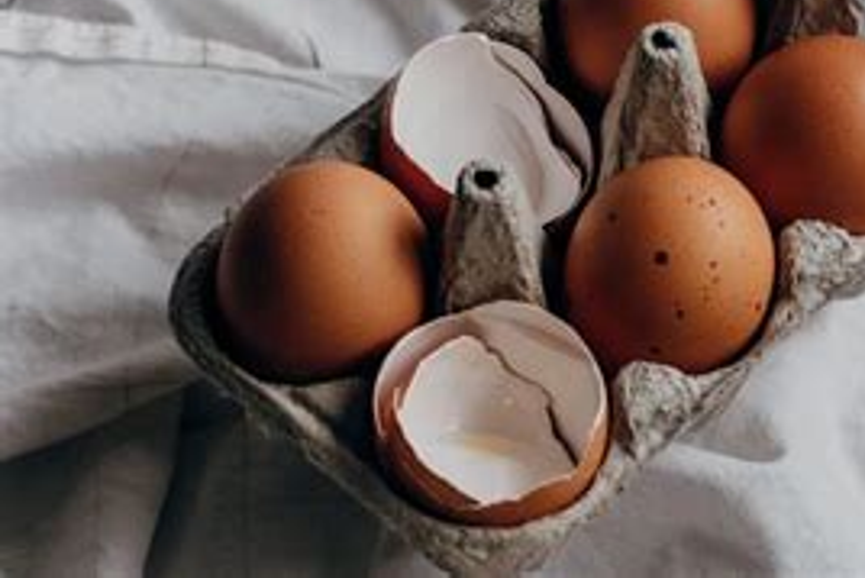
Query: Teleop here, how wide is the speckled brown egg at pixel (669, 266) so I can set the jaws?
Result: 44 millimetres.
Query: I'm about to grab the empty eggshell half at pixel (492, 414). How wide is it?
Result: 44 millimetres.
Query: what is distance between the brown egg at pixel (321, 272) and the speckled brown egg at pixel (669, 266)
Result: 66 millimetres.
Query: Tell me if the brown egg at pixel (321, 272) would slide into a 30 millimetres opening without touching the sides.
Result: Nope.
Query: Depth of the empty eggshell half at pixel (492, 414) from the viewer?
Result: 598 millimetres.
